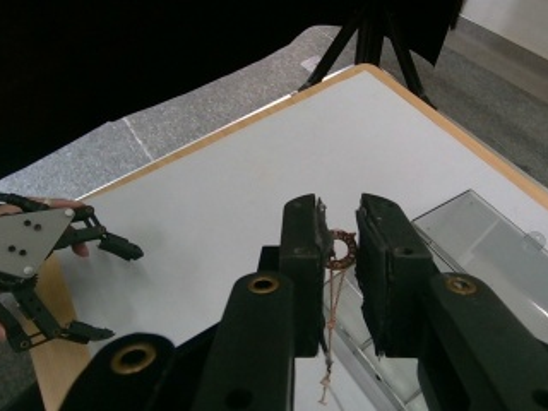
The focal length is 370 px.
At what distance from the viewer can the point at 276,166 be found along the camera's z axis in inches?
19.31

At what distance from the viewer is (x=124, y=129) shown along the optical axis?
1.55 m

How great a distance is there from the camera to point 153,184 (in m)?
0.49

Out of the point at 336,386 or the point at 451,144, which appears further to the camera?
the point at 451,144

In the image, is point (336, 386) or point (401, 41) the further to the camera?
point (401, 41)

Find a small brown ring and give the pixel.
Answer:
[341,250]

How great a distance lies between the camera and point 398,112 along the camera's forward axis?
20.86 inches

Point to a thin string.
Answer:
[329, 341]

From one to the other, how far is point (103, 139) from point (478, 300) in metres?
1.65

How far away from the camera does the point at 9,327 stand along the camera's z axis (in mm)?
310

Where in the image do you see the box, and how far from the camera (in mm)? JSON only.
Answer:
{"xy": [502, 257], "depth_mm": 389}

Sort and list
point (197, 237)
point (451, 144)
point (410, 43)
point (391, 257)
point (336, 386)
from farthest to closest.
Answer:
point (410, 43) → point (451, 144) → point (197, 237) → point (336, 386) → point (391, 257)

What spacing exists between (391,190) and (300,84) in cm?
128.0

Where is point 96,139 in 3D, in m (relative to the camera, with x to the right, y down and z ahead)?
(-0.692, -0.260, 1.527)

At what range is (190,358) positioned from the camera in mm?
63

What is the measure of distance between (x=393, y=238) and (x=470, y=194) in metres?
0.42

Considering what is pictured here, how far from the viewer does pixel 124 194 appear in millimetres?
487

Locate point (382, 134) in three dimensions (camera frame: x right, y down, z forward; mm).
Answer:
(152, -99, 508)

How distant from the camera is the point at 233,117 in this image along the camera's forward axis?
154.3cm

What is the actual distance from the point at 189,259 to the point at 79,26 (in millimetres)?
943
